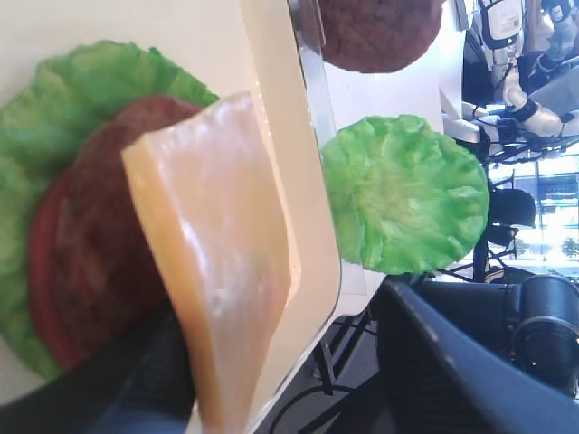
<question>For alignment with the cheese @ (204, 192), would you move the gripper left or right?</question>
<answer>The answer is left.</answer>
